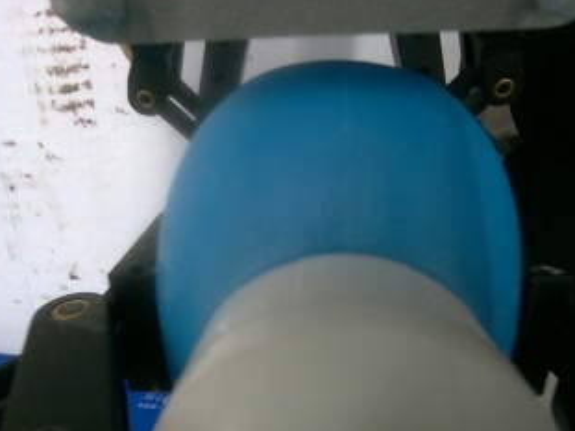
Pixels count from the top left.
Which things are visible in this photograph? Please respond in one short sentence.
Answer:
A rounded blue object with a pale section, black gripper linkages, a grey bar and a marked white surface are visible.
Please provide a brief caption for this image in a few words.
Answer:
Rounded blue object between black gripper linkages
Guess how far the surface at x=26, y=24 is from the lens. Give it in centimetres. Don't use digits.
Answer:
Twenty-four centimetres.
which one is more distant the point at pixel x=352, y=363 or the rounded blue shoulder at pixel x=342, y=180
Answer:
The rounded blue shoulder.
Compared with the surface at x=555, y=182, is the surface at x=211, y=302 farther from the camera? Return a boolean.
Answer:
False
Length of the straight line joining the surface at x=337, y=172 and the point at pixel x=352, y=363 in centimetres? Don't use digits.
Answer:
Four centimetres.
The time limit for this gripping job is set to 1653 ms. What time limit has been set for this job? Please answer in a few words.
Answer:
1653 ms
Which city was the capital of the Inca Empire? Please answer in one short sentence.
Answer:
The capital of the Inca Empire was Cusco.
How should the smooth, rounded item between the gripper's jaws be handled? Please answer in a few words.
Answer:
Grip evenly on both sides.
